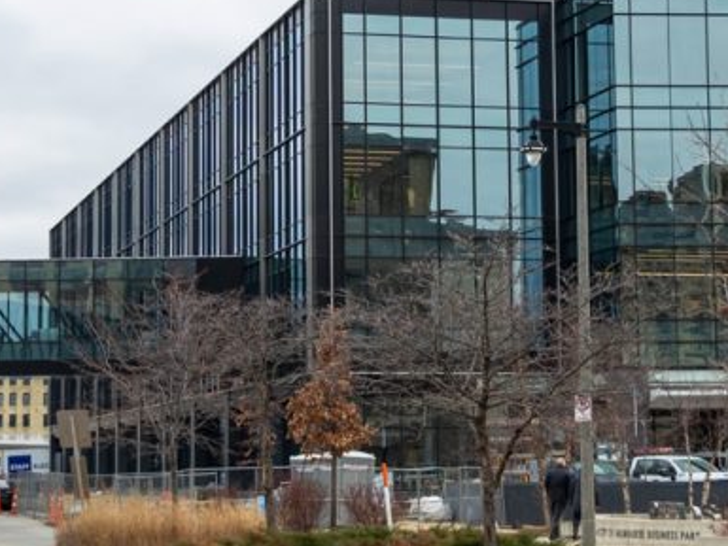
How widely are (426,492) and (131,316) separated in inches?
786

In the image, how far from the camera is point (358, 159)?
58.1 m

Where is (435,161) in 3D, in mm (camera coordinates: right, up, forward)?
(2345, 3645, 58583)

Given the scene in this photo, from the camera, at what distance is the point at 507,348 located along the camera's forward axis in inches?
896

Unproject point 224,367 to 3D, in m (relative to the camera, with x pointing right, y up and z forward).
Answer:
(-3.20, -2.15, 41.22)

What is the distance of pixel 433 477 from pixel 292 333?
24.3 ft

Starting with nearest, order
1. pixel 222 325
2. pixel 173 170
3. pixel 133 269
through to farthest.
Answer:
pixel 222 325
pixel 133 269
pixel 173 170

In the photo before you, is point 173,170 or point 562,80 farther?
point 173,170

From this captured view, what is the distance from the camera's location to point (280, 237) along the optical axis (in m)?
61.4

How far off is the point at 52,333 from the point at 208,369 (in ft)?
88.7

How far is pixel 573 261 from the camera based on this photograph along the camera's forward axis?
196 ft

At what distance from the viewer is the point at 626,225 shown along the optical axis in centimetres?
5621

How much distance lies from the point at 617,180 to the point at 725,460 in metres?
10.4

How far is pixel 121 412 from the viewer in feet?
215

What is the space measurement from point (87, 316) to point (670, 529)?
36652mm

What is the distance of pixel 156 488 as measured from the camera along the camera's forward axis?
52038 mm

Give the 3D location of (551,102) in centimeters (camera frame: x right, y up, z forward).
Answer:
(623, 567, 5969)

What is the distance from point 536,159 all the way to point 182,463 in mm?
47372

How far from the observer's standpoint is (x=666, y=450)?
54291mm

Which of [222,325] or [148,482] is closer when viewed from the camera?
[222,325]

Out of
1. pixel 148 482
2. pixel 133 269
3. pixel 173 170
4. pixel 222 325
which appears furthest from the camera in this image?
pixel 173 170

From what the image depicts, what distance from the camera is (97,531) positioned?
29283 millimetres
